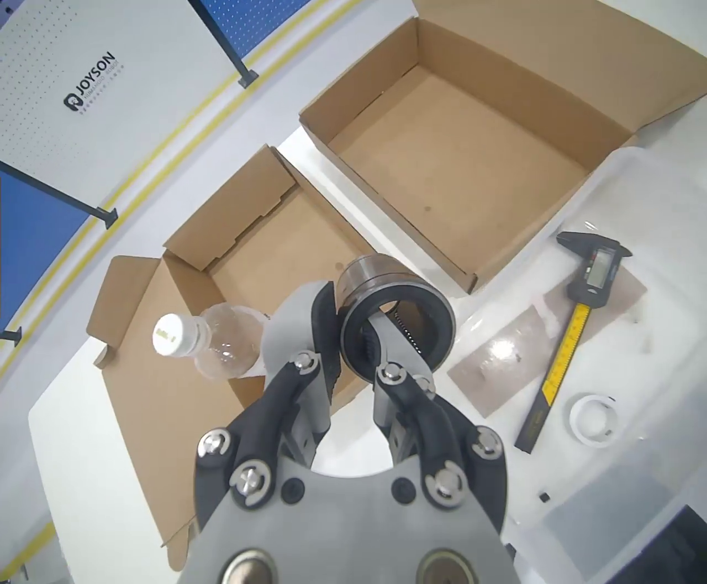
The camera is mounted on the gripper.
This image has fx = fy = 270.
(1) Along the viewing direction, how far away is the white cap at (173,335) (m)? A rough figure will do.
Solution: I'd say 0.18 meters.
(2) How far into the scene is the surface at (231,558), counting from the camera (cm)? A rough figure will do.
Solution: It's about 5 centimeters away.
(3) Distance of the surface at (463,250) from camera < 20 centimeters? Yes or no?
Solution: No
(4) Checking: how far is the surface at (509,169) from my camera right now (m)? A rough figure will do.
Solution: Somewhere near 0.31 meters.
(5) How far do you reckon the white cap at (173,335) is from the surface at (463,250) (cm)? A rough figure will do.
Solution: Roughly 30 centimeters.
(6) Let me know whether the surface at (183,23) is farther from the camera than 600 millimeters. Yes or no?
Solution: Yes
